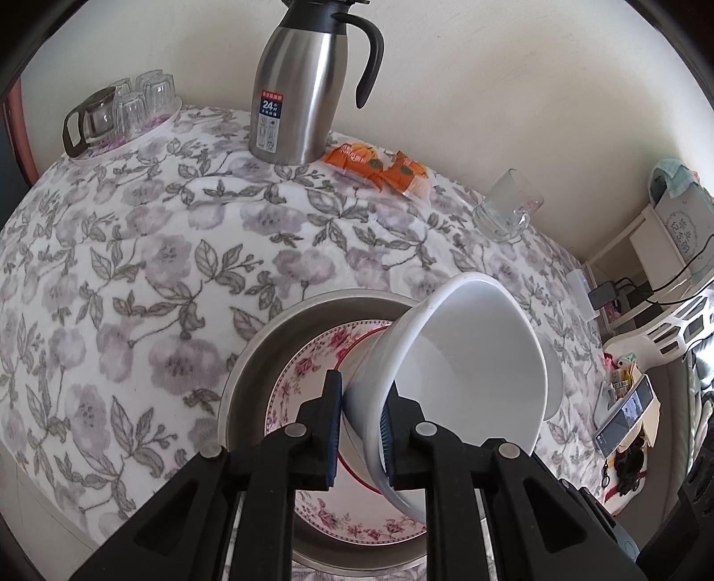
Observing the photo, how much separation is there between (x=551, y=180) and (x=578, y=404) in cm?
45.7

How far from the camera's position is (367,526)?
6.14 inches

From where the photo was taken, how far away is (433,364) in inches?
6.34

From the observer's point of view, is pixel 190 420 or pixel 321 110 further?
pixel 321 110

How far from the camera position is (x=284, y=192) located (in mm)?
322

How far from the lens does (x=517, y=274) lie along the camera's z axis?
39.9 cm

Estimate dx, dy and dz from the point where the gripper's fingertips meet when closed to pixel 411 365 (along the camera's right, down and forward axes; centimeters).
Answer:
(3.3, 0.0, 2.7)

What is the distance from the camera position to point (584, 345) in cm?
39.5

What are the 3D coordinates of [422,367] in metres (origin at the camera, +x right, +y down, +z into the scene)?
(0.041, 0.036, 0.160)

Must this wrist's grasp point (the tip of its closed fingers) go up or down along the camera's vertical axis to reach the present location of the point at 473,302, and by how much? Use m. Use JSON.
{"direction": "up", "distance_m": 0.037}

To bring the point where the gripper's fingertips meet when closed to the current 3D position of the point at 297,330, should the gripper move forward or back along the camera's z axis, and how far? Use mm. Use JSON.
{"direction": "forward", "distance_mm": 72}

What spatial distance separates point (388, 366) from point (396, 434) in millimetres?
22

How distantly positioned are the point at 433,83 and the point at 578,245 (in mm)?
551

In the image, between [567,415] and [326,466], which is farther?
[567,415]

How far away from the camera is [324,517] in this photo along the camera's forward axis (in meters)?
0.149

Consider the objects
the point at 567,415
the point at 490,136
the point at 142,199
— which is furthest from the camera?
the point at 490,136

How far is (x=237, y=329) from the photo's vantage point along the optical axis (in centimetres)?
24.1

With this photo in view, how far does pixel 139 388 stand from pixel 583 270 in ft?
3.016

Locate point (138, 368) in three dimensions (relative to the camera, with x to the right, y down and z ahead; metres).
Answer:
(-0.204, 0.057, 0.192)

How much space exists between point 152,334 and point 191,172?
0.800 ft

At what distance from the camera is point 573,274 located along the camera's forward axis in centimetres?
45.2

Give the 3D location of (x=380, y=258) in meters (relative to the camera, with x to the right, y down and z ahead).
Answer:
(0.030, -0.060, 0.328)

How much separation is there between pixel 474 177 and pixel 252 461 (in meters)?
0.601

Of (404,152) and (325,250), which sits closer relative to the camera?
(325,250)

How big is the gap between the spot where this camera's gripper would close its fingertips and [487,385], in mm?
83

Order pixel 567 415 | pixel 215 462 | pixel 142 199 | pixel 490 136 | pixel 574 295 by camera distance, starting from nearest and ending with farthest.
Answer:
pixel 215 462 → pixel 142 199 → pixel 567 415 → pixel 490 136 → pixel 574 295

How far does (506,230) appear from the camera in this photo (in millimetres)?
389
